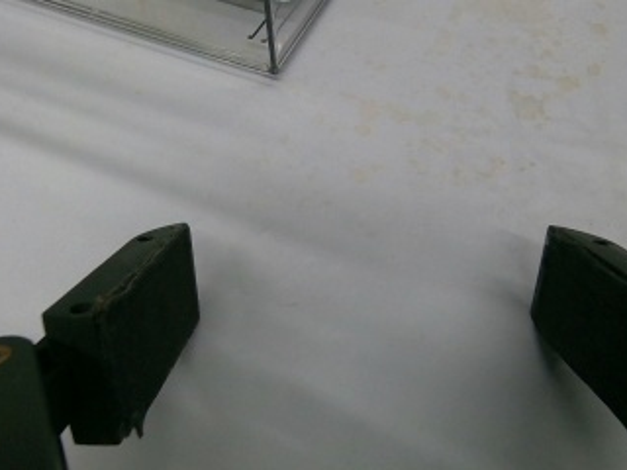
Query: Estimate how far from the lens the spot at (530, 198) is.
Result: roughly 11 cm
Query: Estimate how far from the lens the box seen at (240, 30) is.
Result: roughly 15 cm
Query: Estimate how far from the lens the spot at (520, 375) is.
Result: roughly 9 cm
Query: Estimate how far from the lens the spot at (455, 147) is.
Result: roughly 12 cm
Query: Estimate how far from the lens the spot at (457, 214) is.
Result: roughly 11 cm
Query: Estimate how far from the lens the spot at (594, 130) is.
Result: roughly 13 cm
